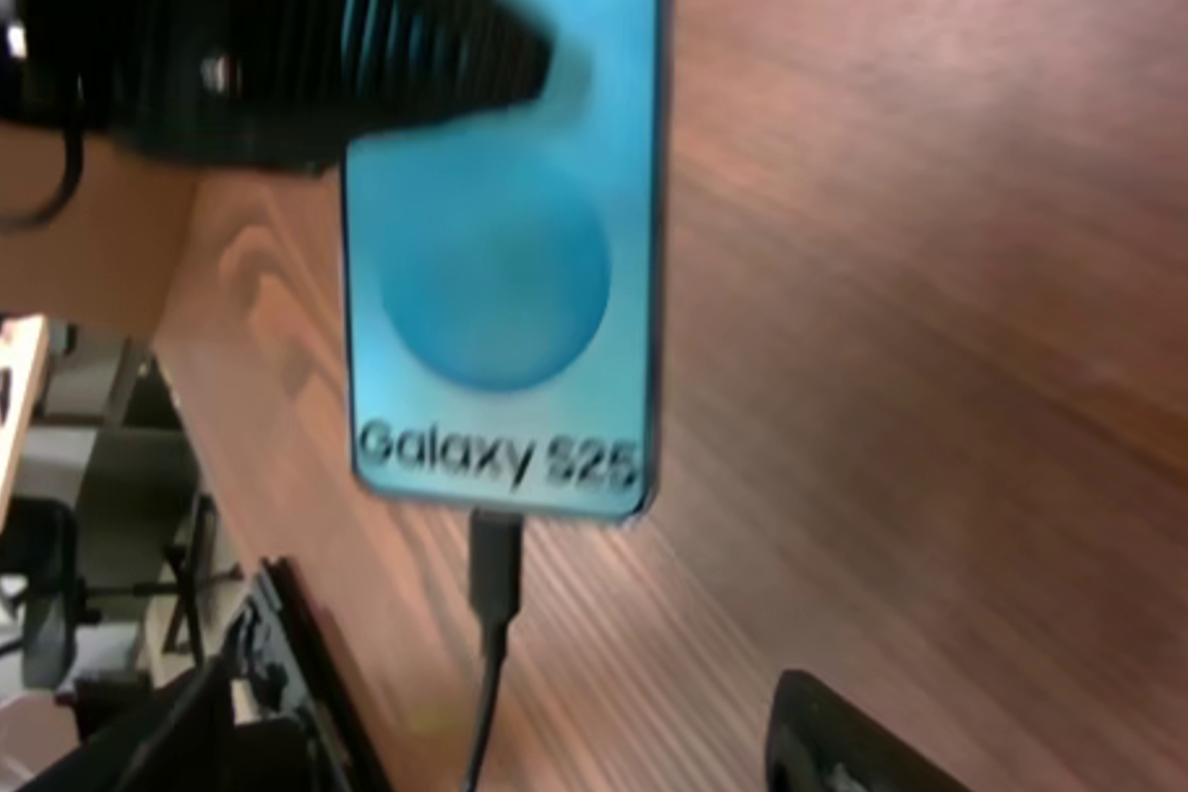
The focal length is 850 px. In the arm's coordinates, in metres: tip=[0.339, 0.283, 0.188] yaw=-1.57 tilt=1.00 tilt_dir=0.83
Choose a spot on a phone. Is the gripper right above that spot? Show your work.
Phone: pixel (504, 201)
Going straight down, the gripper lands at: (1062, 617)
Error right in the image ≈ -0.043 m
Error up in the image ≈ 0.084 m
Image right, in the arm's axes = (cos(yaw), sin(yaw)) = (cos(-1.57), sin(-1.57)) = (0.001, -1.000)
Image up, in the arm's axes = (-sin(yaw), cos(yaw)) = (1.000, 0.001)
Move = error right × image right + error up × image up = -0.043 × (0.001, -1.000) + 0.084 × (1.000, 0.001) = (0.084, 0.043) m
Goal = tip + move = (0.339, 0.283) + (0.084, 0.043) = (0.423, 0.326) m
Distance to move = √(0.084² + 0.043²) = 0.094 m
Lined up (within 0.02 m)? 0.094 ≥ 0.02, so no
